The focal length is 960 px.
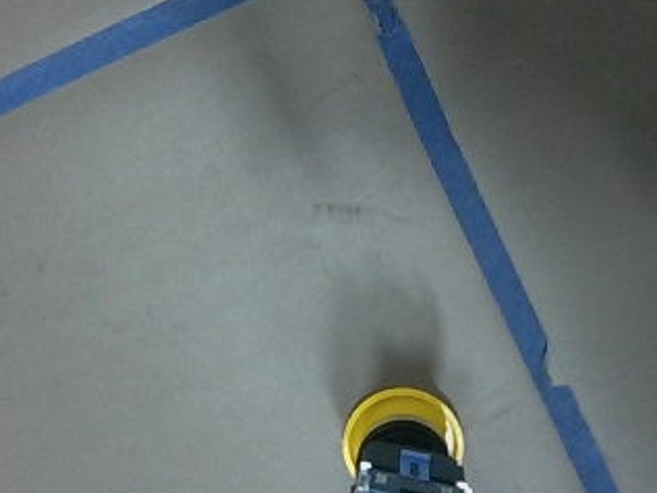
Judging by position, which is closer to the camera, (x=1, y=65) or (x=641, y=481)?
(x=1, y=65)

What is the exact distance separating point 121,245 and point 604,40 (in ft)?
0.540

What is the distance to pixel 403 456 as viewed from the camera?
27.3 cm

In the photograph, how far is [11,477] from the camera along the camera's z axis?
0.335 meters

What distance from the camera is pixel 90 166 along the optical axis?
0.306m

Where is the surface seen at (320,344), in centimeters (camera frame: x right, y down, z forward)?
(-0.3, 3.2, 31.6)

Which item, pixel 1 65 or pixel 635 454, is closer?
pixel 1 65

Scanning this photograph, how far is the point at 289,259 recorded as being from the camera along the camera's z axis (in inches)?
12.20

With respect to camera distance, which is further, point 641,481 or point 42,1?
point 641,481

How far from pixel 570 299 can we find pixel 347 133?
0.294 ft

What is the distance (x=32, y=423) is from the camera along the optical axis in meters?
0.329

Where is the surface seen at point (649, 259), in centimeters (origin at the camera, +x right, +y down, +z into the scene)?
(10.2, 0.4, 30.2)

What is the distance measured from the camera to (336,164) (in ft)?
0.987

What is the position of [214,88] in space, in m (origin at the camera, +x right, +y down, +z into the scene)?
(-0.035, -0.049, 0.297)

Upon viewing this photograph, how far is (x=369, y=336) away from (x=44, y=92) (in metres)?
0.128

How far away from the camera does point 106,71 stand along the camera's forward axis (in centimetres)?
29.8

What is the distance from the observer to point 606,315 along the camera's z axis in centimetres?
30.8

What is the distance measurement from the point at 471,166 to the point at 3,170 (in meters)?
0.147

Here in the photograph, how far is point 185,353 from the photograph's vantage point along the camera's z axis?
0.320 m

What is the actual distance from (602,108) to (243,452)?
16.2 cm

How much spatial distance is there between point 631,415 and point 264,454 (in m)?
0.122
